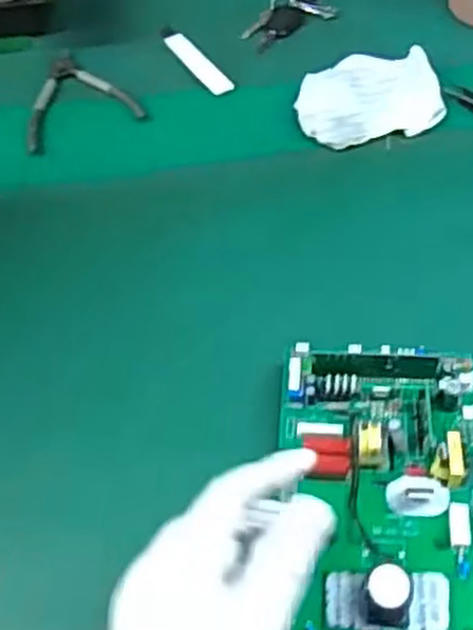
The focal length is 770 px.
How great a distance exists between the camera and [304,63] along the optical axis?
2.393 feet

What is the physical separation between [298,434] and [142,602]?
0.158 m

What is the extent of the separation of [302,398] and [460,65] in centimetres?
39.8

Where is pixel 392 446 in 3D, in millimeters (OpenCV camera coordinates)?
(94, 79, 466)

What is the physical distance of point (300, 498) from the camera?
37.1 cm

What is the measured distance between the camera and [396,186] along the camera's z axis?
0.630 metres

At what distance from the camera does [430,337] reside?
0.584 meters

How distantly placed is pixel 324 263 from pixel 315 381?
0.481ft

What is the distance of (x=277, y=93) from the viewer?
705 millimetres

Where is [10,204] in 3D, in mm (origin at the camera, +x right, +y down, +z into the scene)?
(-192, -95, 655)

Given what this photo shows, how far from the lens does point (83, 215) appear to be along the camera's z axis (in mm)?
640

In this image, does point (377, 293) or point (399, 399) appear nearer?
point (399, 399)

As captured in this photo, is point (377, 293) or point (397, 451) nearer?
point (397, 451)

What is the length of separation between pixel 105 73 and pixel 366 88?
0.853ft

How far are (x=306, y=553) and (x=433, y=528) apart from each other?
0.371 feet

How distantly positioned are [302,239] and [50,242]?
0.676ft

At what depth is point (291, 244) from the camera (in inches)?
24.30

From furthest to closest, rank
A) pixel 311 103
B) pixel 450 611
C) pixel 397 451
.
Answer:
pixel 311 103
pixel 397 451
pixel 450 611

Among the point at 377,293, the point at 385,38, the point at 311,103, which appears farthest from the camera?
the point at 385,38

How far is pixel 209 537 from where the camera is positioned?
0.361 metres

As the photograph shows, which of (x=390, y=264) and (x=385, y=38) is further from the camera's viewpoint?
(x=385, y=38)

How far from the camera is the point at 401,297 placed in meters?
0.597

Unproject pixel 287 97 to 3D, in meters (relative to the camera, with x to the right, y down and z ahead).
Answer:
(0.048, -0.202, 0.699)
